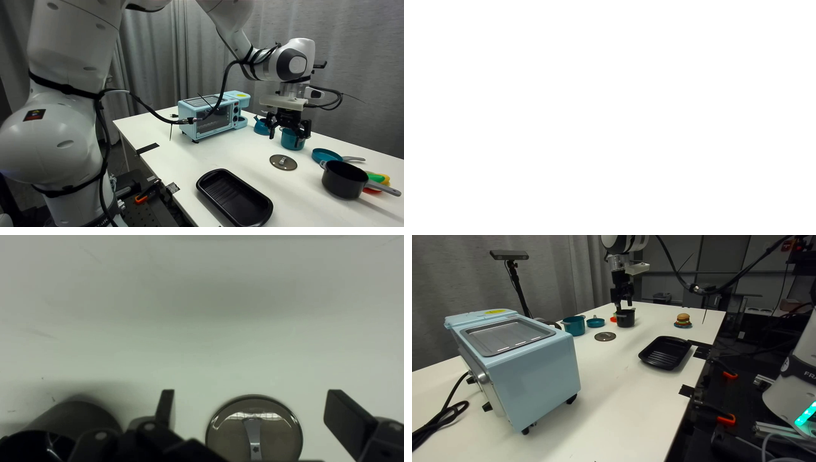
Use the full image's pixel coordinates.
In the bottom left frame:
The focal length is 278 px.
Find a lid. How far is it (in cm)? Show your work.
Location: (231, 438)
Edges: (205, 431), (300, 426)
Span in the image = sqrt((300 - 205)**2 + (431 - 426)**2) = 95 px
True span ~ 11.1 cm
Depth = focal length * true span / span in the image = 278 * 11.1 / 95 = 32.5 cm
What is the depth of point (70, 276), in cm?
30.4
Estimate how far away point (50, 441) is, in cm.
33.9
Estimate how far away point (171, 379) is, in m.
0.323
